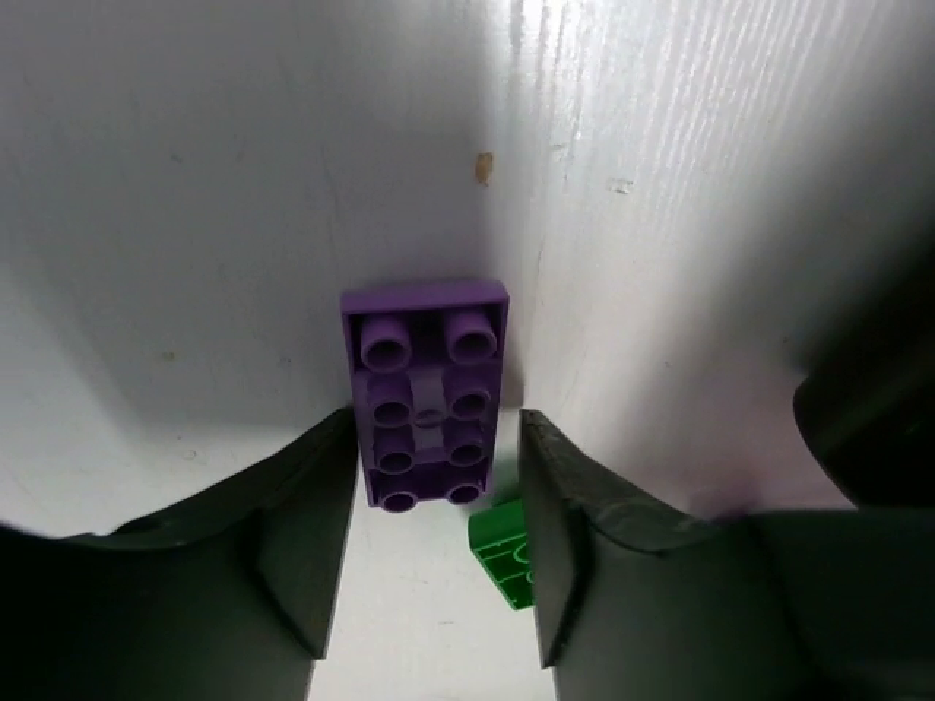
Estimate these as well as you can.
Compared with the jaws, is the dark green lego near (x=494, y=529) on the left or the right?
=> The answer is right.
